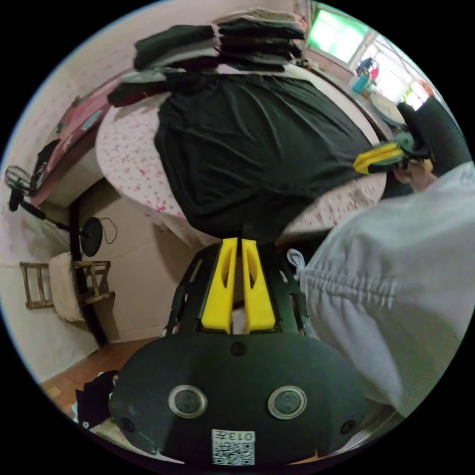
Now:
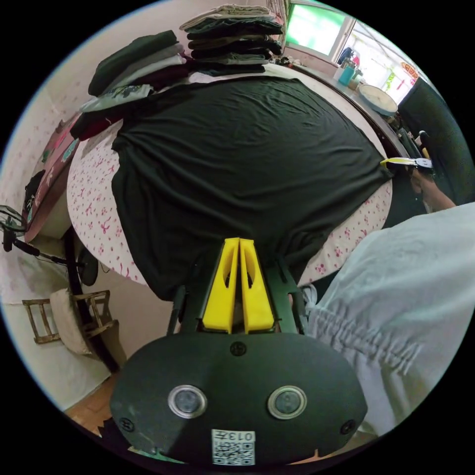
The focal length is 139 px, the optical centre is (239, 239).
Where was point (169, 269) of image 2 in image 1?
[202, 202]
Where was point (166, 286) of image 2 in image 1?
[197, 215]
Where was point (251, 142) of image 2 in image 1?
[272, 127]
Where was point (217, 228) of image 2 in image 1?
[244, 178]
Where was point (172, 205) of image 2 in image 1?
[210, 159]
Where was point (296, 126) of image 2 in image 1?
[308, 121]
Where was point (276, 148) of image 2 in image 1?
[291, 134]
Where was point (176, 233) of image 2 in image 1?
[212, 177]
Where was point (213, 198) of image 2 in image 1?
[242, 159]
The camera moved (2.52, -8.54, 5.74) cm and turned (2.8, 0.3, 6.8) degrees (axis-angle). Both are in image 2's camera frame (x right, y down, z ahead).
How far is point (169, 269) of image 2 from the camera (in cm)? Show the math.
Match in image 1: (202, 202)
Lens distortion: too large to triangulate
Depth ≈ 17.3 cm
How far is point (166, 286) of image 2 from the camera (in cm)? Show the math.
Match in image 1: (197, 215)
Lens distortion: too large to triangulate
Depth ≈ 16.8 cm
